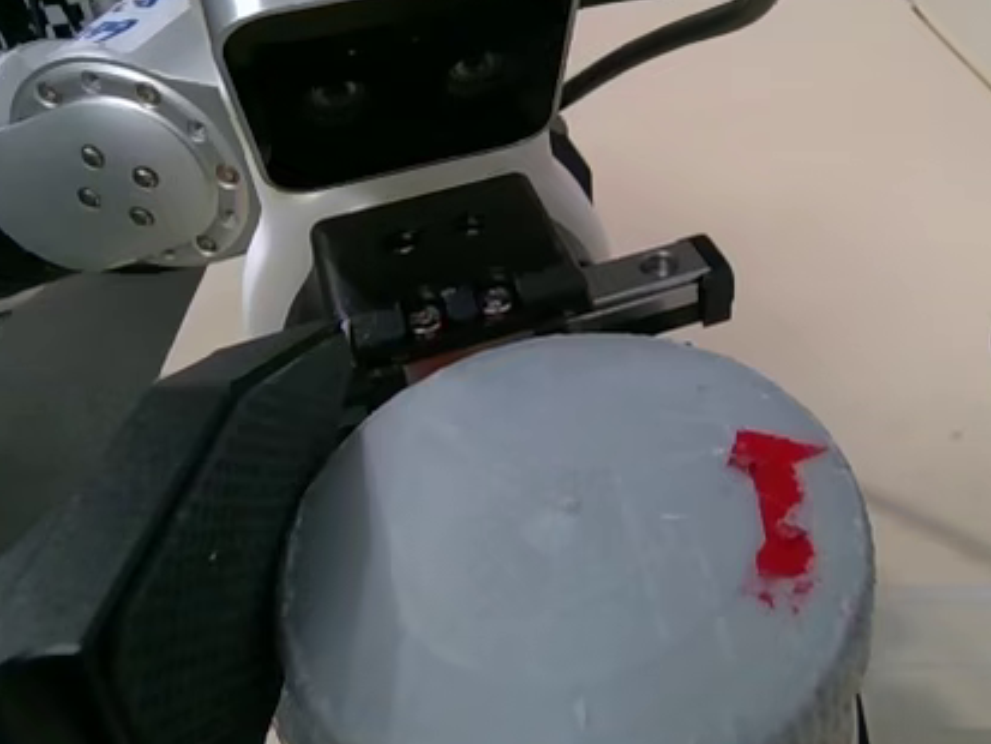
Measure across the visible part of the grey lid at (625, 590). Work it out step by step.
Real size ~ 4.5 cm
Opposite edges: (281, 590), (872, 590)
Size in the image = 872 - 281 = 591 px
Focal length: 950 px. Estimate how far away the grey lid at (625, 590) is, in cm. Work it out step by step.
Distance from the camera = focal length * real size / size in the image = 950 * 4.5 / 591 = 7.2 cm
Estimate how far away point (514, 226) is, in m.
0.145
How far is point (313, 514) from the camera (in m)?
0.078
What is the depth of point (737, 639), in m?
0.068
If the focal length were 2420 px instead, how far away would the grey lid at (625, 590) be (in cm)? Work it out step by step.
Distance from the camera = focal length * real size / size in the image = 2420 * 4.5 / 591 = 18.4 cm
